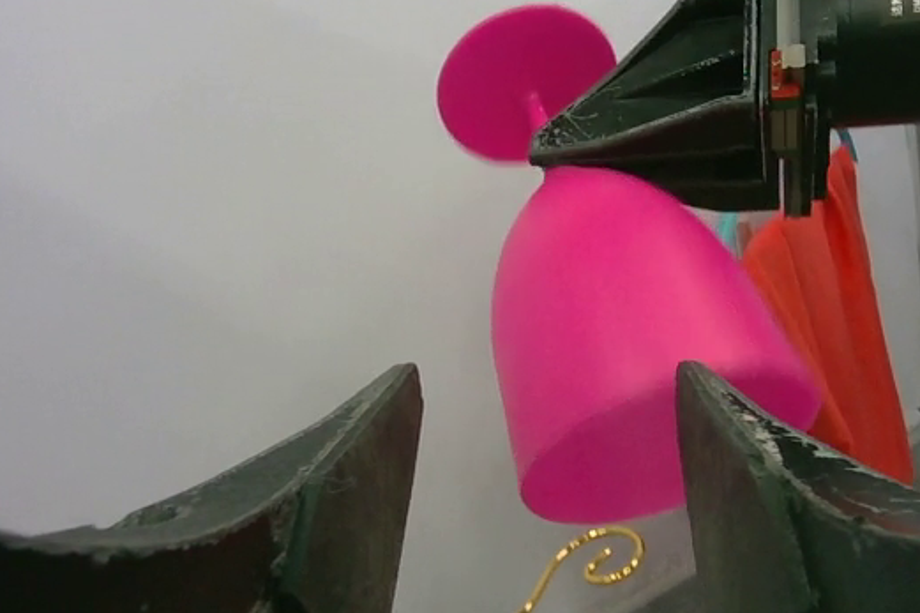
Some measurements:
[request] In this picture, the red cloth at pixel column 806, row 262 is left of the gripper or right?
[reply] right
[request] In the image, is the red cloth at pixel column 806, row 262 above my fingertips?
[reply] yes
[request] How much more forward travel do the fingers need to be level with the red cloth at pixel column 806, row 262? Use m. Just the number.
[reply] 0.262
